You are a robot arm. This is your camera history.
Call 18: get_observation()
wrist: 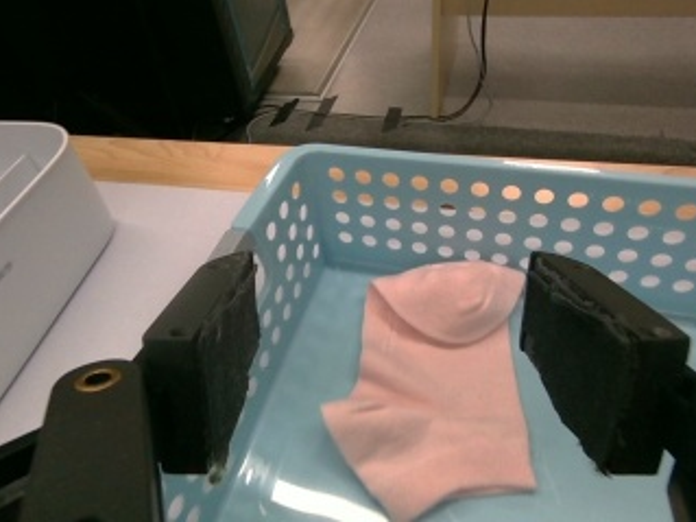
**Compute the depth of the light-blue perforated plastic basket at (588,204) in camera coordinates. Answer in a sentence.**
In camera coordinates, the light-blue perforated plastic basket at (588,204) has a depth of 22 cm.

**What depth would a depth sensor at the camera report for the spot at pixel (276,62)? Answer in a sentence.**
In this image, the depth of the spot at pixel (276,62) is roughly 184 cm.

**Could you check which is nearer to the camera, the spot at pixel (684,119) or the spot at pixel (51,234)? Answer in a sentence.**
Checking the spot at pixel (684,119) against the spot at pixel (51,234), the one with less depth is the spot at pixel (51,234).

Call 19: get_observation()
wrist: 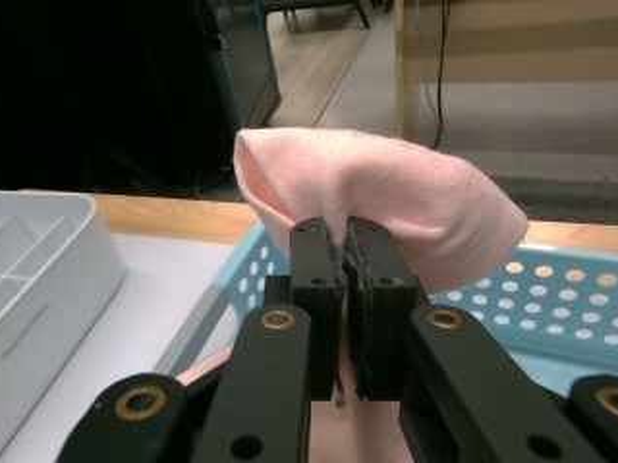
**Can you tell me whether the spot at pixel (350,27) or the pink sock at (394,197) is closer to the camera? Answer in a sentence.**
Of the pink sock at (394,197) and the spot at pixel (350,27), the one nearer the lens is the pink sock at (394,197).

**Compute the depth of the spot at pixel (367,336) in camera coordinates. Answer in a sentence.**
The estimated depth of the spot at pixel (367,336) from the camera is 8 cm.

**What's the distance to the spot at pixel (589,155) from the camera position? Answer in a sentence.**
The spot at pixel (589,155) appears at a camera distance of 154 cm.

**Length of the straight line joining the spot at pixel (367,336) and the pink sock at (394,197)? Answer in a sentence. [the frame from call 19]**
The spot at pixel (367,336) and the pink sock at (394,197) are 3 cm apart.

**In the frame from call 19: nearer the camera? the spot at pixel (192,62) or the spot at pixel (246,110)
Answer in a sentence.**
Of the spot at pixel (192,62) and the spot at pixel (246,110), the one in front from the camera's view is the spot at pixel (192,62).

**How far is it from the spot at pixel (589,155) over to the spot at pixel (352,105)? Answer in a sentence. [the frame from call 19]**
The actual distance between the spot at pixel (589,155) and the spot at pixel (352,105) is close to 105 cm.

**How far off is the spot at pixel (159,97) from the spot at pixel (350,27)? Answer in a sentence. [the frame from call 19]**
The distance separating the spot at pixel (350,27) and the spot at pixel (159,97) is roughly 215 cm.

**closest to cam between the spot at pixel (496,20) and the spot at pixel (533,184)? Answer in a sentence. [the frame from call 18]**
Comparing how far the spot at pixel (496,20) and the spot at pixel (533,184) are from the camera, the nearer is the spot at pixel (533,184).

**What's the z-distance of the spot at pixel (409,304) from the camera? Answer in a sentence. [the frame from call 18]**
In camera coordinates, the spot at pixel (409,304) has a depth of 25 cm.

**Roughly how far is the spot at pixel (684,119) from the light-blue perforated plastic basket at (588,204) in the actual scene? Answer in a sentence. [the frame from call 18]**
The spot at pixel (684,119) and the light-blue perforated plastic basket at (588,204) are 160 cm apart.

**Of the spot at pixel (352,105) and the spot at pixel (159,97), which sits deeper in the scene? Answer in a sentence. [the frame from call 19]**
Out of the spot at pixel (352,105) and the spot at pixel (159,97), the one further from the camera is the spot at pixel (352,105).

